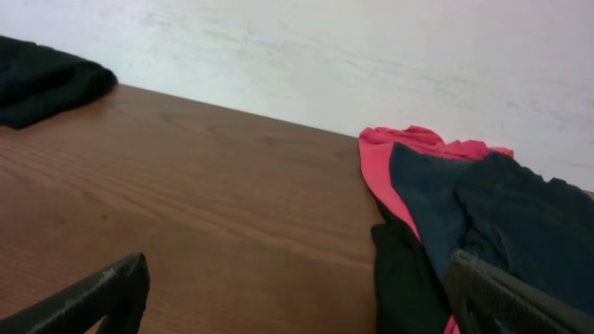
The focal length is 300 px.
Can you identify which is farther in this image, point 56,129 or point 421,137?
point 421,137

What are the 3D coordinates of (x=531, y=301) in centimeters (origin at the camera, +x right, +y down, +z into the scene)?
(5.1, 2.9, 6.4)

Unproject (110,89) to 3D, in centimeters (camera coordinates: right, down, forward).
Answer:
(-37.5, -15.6, 61.0)

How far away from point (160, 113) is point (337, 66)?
1.111 feet

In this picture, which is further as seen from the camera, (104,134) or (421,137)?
(421,137)

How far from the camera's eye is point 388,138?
0.56 m

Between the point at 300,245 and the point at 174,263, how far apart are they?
5.13 inches

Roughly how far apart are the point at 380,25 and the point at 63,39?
645 mm

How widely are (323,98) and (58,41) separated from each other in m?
0.58

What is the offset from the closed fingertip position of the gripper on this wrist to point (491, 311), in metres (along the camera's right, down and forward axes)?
(0.047, 0.000, -0.023)

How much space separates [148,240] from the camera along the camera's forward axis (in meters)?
0.30

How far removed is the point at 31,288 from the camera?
0.802 ft

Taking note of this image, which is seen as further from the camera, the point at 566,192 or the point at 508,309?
the point at 566,192

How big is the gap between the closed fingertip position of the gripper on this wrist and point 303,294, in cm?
20.8

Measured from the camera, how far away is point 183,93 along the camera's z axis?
2.092 ft

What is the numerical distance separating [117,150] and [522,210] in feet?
1.75

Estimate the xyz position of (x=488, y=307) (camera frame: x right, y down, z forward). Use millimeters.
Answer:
(47, 34, 72)

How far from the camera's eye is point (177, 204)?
357 millimetres

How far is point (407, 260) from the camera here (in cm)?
30.5

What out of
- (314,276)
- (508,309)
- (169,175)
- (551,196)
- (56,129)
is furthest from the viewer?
(551,196)

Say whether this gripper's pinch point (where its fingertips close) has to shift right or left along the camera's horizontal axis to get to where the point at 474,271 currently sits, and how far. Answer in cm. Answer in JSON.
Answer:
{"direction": "right", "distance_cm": 4.8}

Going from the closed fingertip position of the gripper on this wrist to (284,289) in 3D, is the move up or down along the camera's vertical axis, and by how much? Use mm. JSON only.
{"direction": "down", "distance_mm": 83}

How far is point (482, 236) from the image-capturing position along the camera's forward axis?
30.9 cm

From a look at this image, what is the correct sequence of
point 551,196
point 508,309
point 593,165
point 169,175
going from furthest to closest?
point 593,165
point 551,196
point 169,175
point 508,309

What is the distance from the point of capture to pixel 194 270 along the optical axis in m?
0.28

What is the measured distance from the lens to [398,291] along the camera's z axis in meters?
0.27

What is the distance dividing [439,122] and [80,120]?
62.9 centimetres
